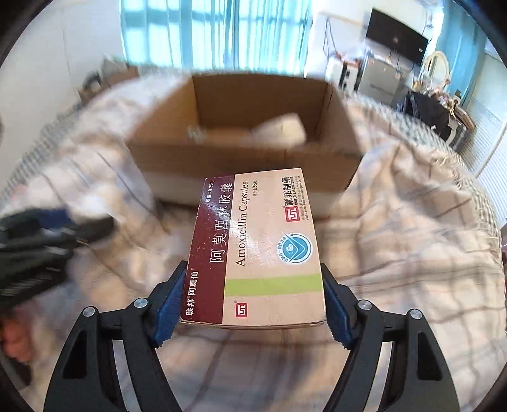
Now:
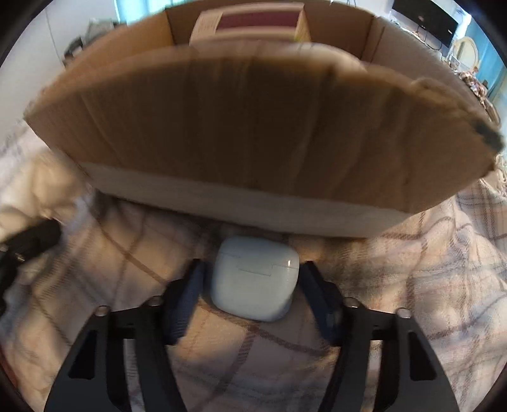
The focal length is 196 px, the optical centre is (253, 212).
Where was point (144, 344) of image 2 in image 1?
on the gripper
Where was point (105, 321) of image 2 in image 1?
on the gripper
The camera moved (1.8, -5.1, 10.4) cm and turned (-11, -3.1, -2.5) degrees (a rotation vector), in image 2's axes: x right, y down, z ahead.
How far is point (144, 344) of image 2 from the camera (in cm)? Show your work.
Match in image 1: it moves with the camera, so can't triangulate
Depth ≈ 4.8 cm
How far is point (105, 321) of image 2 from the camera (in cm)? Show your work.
Match in image 1: it moves with the camera, so can't triangulate
Depth ≈ 5.2 cm
